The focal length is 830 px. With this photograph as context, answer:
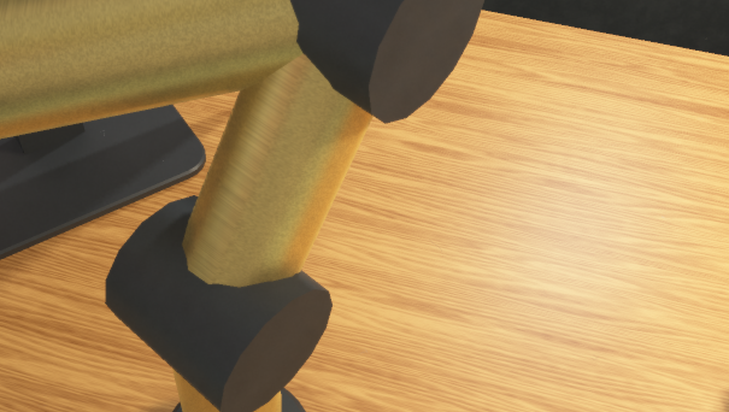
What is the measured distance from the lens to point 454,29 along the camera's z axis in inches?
13.53

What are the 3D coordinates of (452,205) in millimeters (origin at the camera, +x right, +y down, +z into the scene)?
(75, 0, 714)

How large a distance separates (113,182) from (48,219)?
62 millimetres

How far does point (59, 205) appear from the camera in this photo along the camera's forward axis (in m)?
0.67

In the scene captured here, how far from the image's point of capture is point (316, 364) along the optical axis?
608 mm

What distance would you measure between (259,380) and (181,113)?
42.8cm

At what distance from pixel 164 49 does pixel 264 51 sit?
0.04 meters

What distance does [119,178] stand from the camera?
69.5 centimetres

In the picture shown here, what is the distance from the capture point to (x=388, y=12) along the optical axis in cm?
29.8

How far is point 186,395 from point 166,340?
70 millimetres

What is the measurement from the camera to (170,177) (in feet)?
2.29

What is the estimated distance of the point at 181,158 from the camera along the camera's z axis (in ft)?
2.34

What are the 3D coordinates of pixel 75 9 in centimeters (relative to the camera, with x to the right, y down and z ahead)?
(-11.3, -7.7, 32.0)

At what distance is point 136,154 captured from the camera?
714 mm

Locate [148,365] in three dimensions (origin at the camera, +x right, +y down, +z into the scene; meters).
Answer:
(-0.157, 0.116, 0.598)

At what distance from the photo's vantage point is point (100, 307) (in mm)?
625
